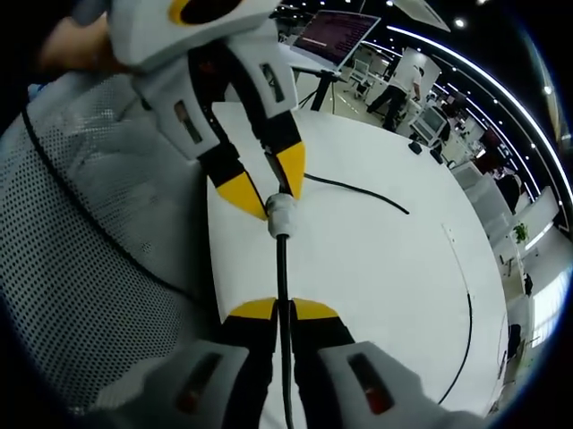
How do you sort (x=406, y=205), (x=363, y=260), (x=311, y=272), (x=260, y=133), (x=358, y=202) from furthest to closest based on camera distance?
(x=406, y=205) > (x=358, y=202) > (x=363, y=260) > (x=311, y=272) > (x=260, y=133)

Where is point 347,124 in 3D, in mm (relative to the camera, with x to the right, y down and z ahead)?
(200, -300, 541)

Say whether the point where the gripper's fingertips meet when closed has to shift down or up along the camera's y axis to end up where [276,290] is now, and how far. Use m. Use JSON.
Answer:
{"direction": "down", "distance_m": 0.026}

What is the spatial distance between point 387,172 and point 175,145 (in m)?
0.49

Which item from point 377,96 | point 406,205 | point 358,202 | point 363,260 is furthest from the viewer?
point 377,96

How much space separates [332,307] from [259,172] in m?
0.24

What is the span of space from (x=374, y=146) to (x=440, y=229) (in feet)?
1.05

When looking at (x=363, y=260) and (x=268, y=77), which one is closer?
(x=268, y=77)

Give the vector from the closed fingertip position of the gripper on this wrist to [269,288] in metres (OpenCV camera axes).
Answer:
(-0.024, 0.023, 0.087)

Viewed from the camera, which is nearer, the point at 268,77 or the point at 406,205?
the point at 268,77

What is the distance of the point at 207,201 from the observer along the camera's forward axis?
267mm

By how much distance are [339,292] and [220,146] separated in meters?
0.22

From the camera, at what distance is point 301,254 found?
0.815 feet

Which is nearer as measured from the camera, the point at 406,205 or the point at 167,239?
the point at 167,239

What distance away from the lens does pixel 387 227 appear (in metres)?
0.33

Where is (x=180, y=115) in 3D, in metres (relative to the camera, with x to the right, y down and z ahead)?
(-0.053, -0.051, 0.074)

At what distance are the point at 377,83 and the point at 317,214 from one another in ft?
15.36

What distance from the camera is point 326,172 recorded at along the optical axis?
359 mm

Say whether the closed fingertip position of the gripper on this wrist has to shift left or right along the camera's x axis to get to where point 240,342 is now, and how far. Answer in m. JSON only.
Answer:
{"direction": "left", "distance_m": 0.022}

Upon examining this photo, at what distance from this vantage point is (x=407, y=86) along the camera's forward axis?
2.23m

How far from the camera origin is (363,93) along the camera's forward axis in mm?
3706

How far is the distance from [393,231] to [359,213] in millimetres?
85

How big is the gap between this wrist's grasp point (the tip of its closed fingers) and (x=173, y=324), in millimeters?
121

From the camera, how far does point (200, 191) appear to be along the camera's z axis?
0.875ft

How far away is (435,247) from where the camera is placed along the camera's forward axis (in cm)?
34.4

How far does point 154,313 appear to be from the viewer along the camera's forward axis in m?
0.12

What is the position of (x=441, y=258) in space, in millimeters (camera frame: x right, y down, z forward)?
(372, 100, 331)
